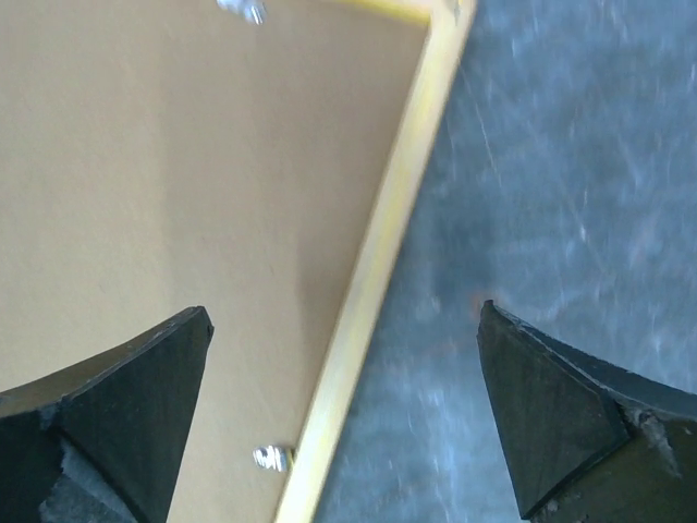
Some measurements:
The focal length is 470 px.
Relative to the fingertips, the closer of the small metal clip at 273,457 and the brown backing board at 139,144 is the small metal clip.
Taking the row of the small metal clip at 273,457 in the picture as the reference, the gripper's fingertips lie above it.
